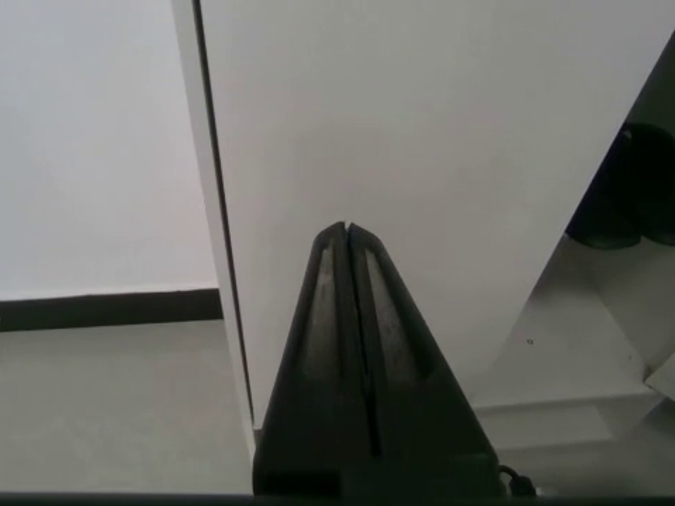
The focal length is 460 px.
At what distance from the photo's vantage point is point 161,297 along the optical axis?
754mm

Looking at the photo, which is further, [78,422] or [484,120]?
[78,422]

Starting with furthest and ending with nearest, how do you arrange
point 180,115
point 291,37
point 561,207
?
point 180,115 > point 561,207 > point 291,37

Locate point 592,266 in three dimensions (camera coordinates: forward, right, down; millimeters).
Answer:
(735, 392, 21)

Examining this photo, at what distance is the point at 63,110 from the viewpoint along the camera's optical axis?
0.533 meters

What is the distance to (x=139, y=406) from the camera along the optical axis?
69.1 centimetres

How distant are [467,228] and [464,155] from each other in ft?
0.215

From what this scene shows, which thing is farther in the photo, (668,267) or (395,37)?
(668,267)

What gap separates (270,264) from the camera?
32.7cm

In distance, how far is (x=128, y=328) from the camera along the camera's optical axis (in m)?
0.780

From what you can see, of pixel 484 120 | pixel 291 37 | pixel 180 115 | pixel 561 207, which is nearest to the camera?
pixel 291 37

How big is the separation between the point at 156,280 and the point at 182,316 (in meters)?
0.087

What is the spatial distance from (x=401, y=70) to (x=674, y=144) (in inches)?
17.48

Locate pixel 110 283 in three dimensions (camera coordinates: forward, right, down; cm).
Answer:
(72.7, -37.0, 4.9)

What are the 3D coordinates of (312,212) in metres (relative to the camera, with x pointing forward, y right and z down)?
(0.303, -0.017, -0.026)

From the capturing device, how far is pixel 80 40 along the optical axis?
48.7 cm

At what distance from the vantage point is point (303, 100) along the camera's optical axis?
248mm

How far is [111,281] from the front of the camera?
72.5 cm

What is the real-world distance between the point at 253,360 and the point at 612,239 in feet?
1.171

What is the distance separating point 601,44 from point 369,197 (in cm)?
15.2

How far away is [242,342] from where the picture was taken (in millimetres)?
383

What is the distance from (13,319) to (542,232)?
2.633 ft

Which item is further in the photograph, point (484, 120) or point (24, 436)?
point (24, 436)
